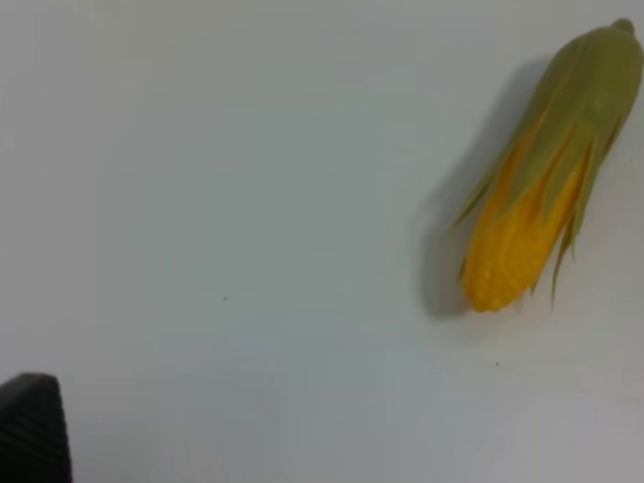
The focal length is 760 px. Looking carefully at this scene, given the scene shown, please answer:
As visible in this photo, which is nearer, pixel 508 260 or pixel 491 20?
pixel 508 260

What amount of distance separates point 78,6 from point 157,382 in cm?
18.7

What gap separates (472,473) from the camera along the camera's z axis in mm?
325

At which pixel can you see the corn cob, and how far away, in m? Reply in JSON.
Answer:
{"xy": [551, 189], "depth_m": 0.278}

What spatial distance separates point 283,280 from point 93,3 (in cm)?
16.7

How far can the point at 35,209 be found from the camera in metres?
0.34

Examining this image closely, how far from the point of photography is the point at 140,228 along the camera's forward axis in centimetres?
34.6

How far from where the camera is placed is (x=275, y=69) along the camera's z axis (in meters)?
0.38

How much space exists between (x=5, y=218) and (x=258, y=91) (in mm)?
129

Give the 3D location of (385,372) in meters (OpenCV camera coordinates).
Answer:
(0.028, 0.057, 0.334)

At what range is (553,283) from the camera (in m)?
0.36

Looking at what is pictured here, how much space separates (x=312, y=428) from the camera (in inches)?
12.76

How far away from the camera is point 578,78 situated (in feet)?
1.00

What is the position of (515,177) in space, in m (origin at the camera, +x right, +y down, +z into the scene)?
(0.072, -0.024, 0.282)

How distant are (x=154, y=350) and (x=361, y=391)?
91mm

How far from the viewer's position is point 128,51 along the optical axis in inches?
14.61
